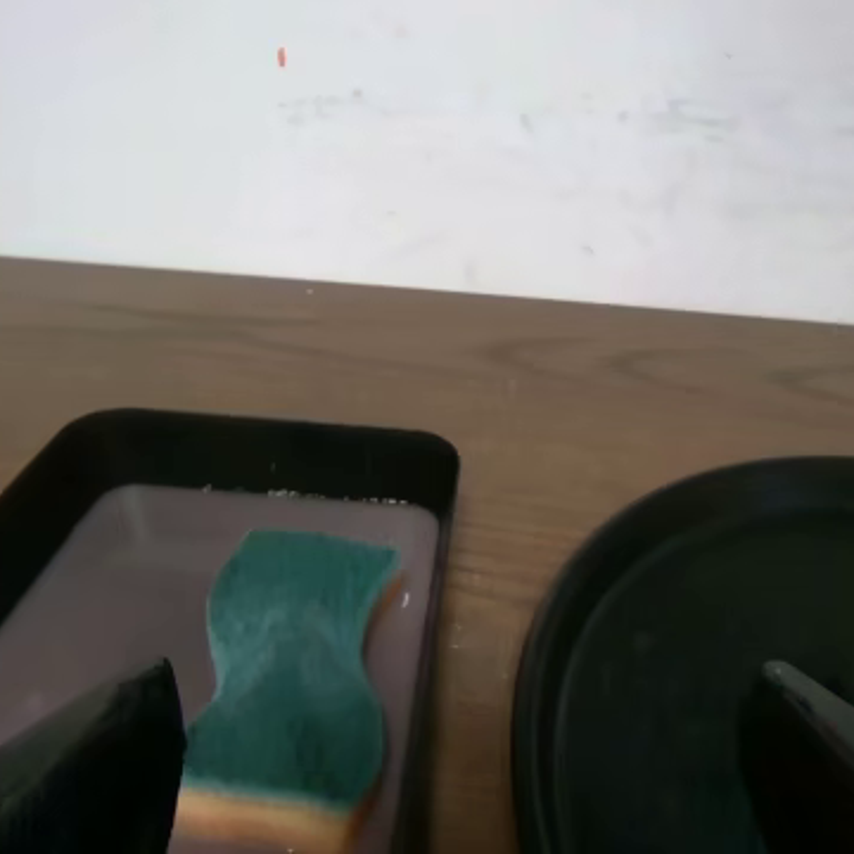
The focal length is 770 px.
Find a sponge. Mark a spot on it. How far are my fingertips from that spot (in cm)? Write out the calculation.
Where the fingertips would meet: at (455, 700), depth ≈ 9.5 cm
Sponge: at (285, 734), depth ≈ 24.0 cm
Ahead = object depth - fingertip depth = 24.0 - 9.5 = 14.5 cm
Right of the fingertips ≈ -5.5 cm
Down from the fingertips ≈ 6.2 cm
Distance = √(ahead² + right² + down²) = √(14.5² + (-5.5)² + 6.2²) = 16.7 cm
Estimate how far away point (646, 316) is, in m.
0.589
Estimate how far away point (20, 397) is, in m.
0.459
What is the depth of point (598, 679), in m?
0.296
